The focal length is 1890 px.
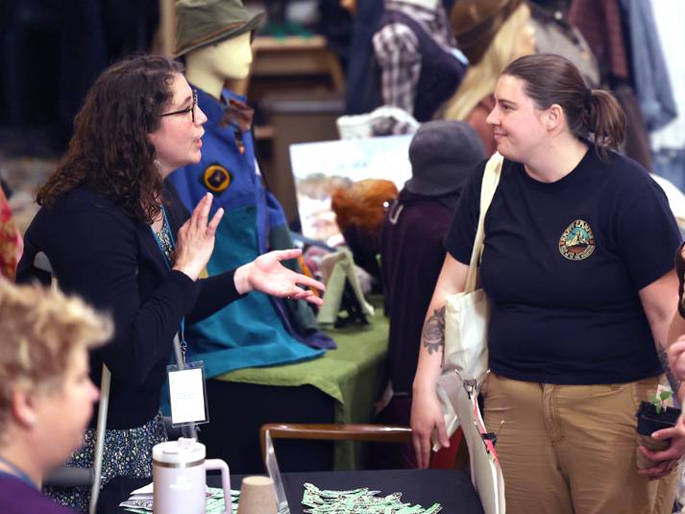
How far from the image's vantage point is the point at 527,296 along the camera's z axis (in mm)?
4328

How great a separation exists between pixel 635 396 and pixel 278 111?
6.90 m

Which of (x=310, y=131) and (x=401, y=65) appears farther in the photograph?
(x=310, y=131)

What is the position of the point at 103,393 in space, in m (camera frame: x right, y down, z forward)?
(-0.49, 0.28, 3.86)

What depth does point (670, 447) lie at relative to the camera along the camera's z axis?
3.97m

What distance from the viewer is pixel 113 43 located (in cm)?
785

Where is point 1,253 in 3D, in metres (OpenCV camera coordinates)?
(-1.06, -0.01, 5.87)

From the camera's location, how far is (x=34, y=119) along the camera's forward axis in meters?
7.97

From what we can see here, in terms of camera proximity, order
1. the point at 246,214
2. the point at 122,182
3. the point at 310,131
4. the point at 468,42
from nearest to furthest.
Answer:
the point at 122,182
the point at 246,214
the point at 468,42
the point at 310,131

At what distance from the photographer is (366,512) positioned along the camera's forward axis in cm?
363

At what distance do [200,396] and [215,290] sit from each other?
0.50 metres

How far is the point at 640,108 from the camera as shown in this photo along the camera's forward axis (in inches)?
372

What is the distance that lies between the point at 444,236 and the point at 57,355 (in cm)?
308

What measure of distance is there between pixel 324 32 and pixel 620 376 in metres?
7.29

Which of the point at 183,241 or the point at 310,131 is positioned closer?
the point at 183,241

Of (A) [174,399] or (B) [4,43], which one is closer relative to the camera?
(A) [174,399]

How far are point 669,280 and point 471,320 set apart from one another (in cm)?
65

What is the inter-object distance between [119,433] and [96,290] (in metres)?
0.46

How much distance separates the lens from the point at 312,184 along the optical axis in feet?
23.5

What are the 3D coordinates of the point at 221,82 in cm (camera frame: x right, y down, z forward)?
(-37, -54, 581)

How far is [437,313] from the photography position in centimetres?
476

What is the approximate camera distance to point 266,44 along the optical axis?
1163 centimetres

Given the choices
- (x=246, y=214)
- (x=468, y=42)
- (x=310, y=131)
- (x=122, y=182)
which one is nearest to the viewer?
(x=122, y=182)
